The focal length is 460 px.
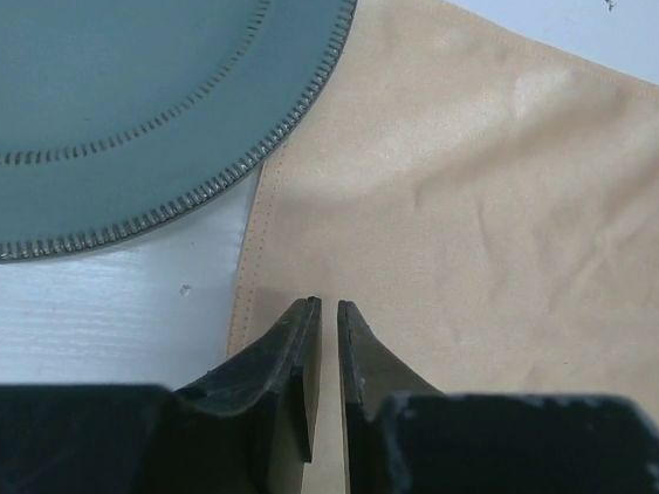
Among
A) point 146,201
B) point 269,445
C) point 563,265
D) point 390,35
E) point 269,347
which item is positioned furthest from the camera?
point 563,265

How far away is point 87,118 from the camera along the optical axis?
142mm

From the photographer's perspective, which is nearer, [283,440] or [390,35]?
[283,440]

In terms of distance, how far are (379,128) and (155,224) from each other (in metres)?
0.090

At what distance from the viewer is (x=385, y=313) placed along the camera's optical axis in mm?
177

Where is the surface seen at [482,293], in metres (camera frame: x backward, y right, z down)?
(-0.189, 0.064, 0.019)

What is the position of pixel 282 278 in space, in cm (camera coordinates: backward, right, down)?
(-16.6, -1.7, 1.1)

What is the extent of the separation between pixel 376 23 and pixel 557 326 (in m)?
0.149

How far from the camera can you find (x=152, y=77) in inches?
5.78

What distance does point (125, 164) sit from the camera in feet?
0.455

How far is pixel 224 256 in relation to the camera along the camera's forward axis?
0.526 feet

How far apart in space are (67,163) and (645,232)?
243 mm

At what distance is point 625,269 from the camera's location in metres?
0.211

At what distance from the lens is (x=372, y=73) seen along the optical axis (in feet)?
0.579

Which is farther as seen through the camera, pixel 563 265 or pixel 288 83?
pixel 563 265

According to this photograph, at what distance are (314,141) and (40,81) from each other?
87 millimetres

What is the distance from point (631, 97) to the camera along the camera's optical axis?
213 millimetres

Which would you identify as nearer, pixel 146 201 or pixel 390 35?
pixel 146 201

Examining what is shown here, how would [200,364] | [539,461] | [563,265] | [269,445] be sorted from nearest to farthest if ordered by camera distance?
[539,461] → [269,445] → [200,364] → [563,265]

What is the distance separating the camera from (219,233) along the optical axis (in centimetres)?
16.0

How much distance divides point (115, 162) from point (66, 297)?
0.153 ft

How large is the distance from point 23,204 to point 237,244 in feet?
0.207

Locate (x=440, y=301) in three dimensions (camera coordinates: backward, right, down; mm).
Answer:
(-184, 45, 22)
